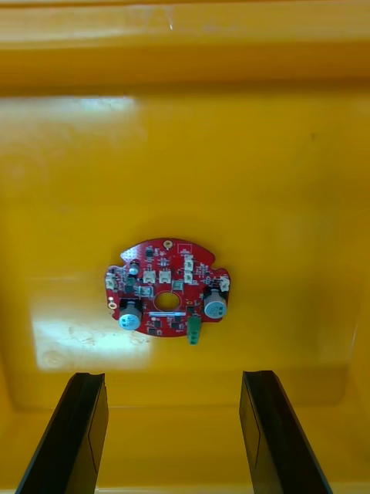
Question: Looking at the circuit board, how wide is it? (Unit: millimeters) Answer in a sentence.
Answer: I'd estimate 88 millimetres.

